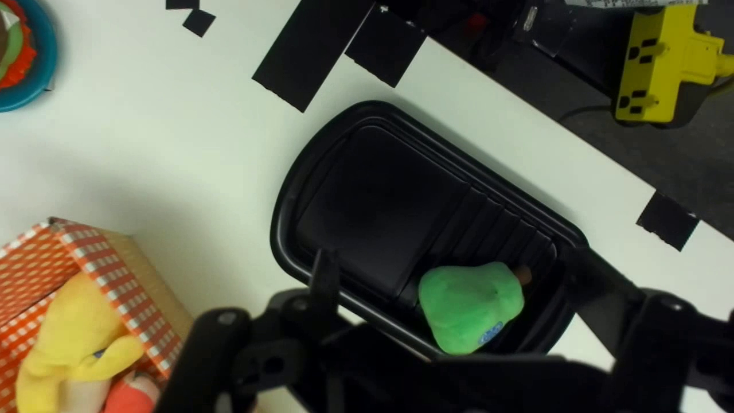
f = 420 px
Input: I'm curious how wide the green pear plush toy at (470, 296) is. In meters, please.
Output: Width-wise, the green pear plush toy at (470, 296) comes in at 0.079 meters.
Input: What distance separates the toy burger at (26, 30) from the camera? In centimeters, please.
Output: From the lens, the toy burger at (26, 30) is about 31.6 centimeters away.
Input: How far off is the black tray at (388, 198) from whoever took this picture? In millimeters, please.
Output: The z-distance from the camera to the black tray at (388, 198) is 360 millimeters.
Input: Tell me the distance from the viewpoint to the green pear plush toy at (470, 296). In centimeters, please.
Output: The depth of the green pear plush toy at (470, 296) is 31.6 centimeters.
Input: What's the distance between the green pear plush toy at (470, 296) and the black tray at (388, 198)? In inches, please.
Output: The actual distance between the green pear plush toy at (470, 296) and the black tray at (388, 198) is close to 4.1 inches.
